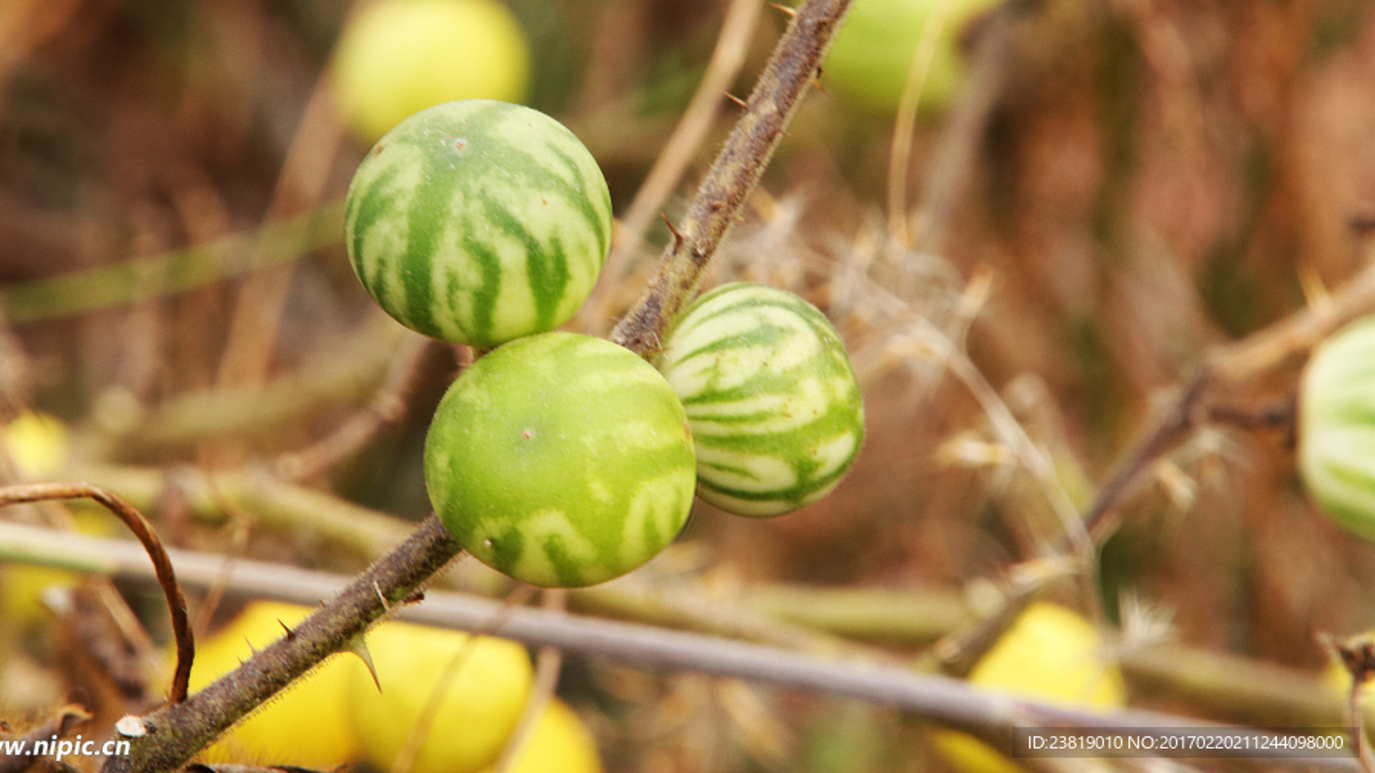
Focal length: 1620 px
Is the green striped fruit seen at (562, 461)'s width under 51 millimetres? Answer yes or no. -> yes
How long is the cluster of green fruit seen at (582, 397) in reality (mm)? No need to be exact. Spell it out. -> fifty-six millimetres
